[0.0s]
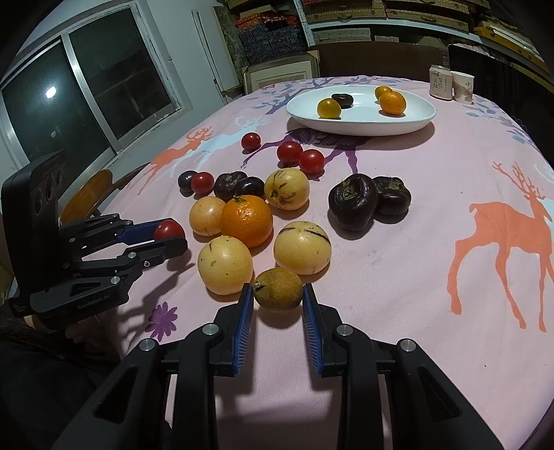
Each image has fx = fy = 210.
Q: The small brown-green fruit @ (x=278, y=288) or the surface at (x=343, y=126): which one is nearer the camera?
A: The small brown-green fruit @ (x=278, y=288).
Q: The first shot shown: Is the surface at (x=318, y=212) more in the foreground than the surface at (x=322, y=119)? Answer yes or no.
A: Yes.
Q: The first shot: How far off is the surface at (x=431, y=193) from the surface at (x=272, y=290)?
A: 6.9 inches.
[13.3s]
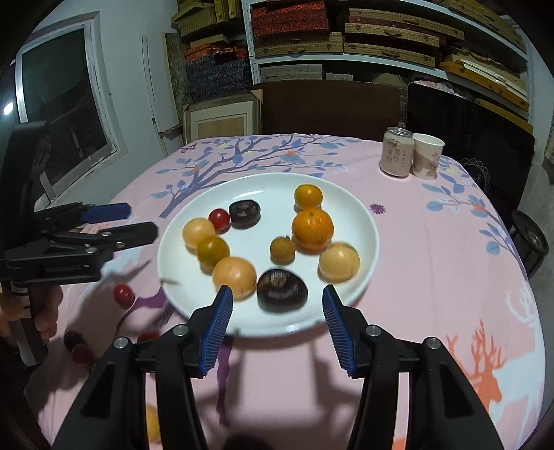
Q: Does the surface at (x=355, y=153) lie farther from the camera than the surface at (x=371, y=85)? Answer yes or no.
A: No.
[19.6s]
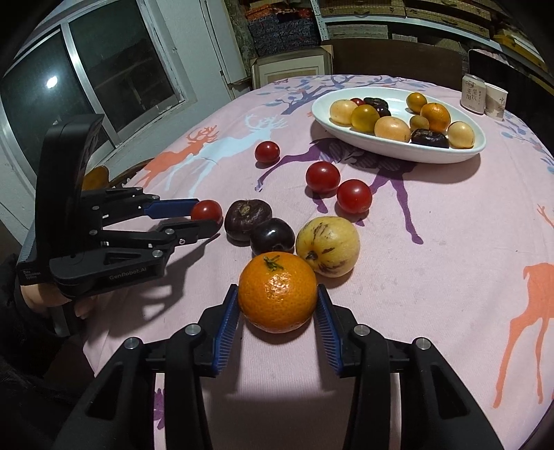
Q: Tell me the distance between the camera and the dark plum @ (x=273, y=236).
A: 5.9 inches.
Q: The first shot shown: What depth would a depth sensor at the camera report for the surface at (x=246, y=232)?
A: 6.4 inches.
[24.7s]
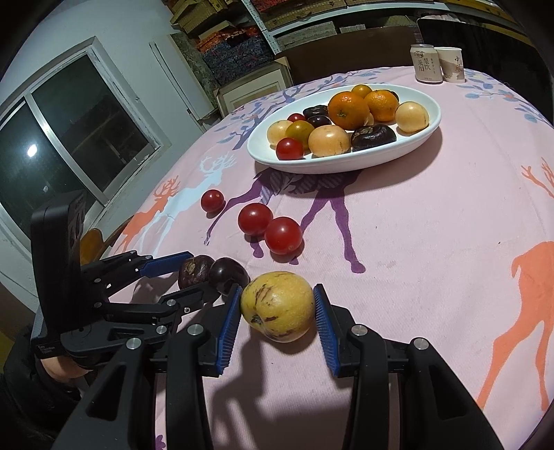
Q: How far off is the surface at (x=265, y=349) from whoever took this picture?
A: 5.0 inches.
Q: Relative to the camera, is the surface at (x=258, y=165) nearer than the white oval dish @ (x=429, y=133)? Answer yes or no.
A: No.
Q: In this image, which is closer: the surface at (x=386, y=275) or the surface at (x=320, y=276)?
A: The surface at (x=386, y=275).
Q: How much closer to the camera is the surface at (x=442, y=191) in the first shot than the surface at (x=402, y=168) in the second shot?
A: 7.4 inches.
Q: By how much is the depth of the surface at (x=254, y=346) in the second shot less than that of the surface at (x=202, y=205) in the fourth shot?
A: 3.0 inches.
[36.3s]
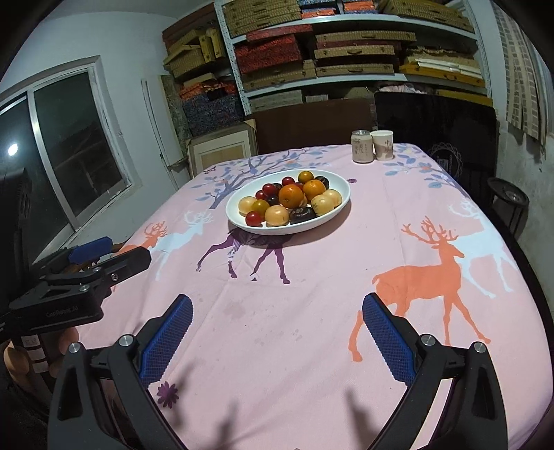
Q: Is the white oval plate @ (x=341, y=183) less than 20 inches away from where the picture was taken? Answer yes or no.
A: Yes.
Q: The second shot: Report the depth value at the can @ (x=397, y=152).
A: 13.2 inches.
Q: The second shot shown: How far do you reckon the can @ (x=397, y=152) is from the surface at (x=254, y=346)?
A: 15.3 inches.
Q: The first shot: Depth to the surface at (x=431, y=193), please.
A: 6.5 inches.
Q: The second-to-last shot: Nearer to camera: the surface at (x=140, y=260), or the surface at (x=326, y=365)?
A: The surface at (x=326, y=365).
